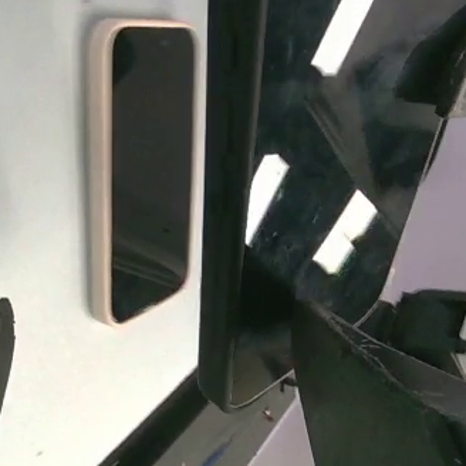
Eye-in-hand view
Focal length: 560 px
If you measured the phone with a tape, what would you get along its longest side, in inches? Leave out the unit.
5.8
What's the z-distance of the phone from the camera, in inches? Leave out the unit.
10.1
